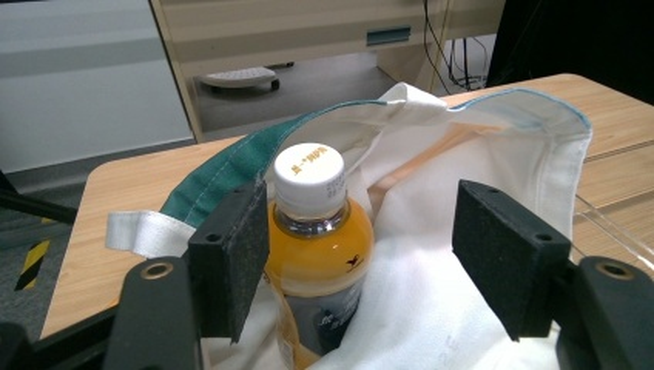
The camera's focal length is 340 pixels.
Question: What's nearer the camera in this picture, the surface at 509,208 or the surface at 303,336?
Answer: the surface at 509,208

Question: Next: the surface at 306,265 or the surface at 207,39, which is closer to the camera?
Answer: the surface at 306,265

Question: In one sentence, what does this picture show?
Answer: The dark jaws of a gripper are open over a white cloth bag with a white-capped bottle of orange liquid in it, on a light wood tabletop.

Question: distance the surface at 303,336 and the bottle seen at 320,247
Use mm.
Answer: 71 mm

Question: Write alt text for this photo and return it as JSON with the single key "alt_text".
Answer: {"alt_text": "An open robot gripper above a white fabric bag holding a bottle of orange-coloured drink on a wooden table"}

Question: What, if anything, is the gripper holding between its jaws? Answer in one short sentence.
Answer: The gripper's jaws are open and it isn't gripping anything.

Question: Which is closer: the bottle seen at 320,247, the surface at 101,241?
Answer: the bottle seen at 320,247

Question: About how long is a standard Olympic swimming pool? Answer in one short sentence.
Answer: A standard Olympic swimming pool is 50 metres long.

